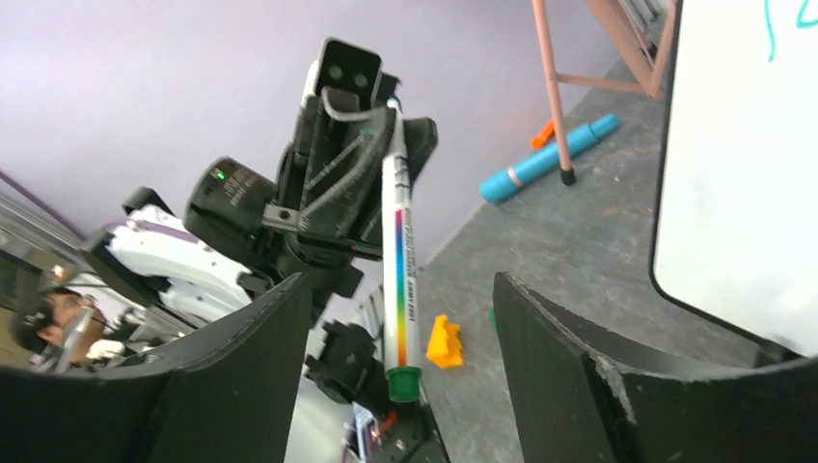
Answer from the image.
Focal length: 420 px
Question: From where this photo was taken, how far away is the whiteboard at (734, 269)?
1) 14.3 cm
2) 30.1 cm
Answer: 2

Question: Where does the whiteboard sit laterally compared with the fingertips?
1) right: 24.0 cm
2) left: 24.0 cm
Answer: 1

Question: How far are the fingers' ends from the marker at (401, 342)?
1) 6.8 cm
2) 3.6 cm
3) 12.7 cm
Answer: 2

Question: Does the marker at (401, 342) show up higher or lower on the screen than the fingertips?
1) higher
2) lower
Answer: 2

